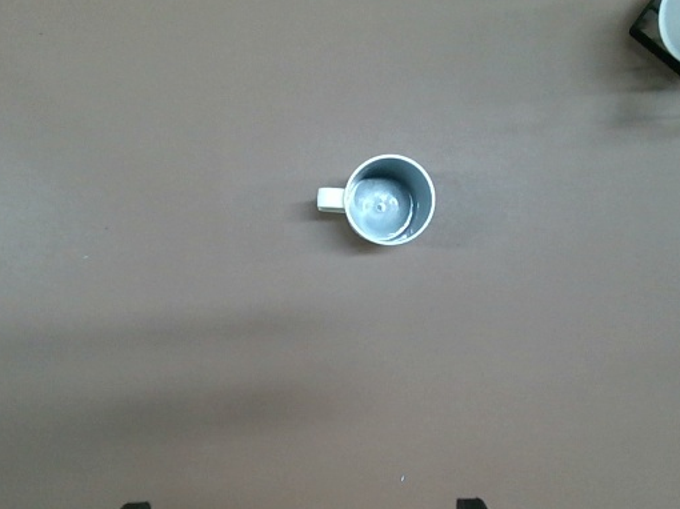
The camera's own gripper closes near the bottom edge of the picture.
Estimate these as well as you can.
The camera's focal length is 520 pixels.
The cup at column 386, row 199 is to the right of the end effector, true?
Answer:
Yep
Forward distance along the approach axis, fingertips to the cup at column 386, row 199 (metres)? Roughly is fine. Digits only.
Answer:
0.41
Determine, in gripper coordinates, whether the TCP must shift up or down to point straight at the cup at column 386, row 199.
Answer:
up
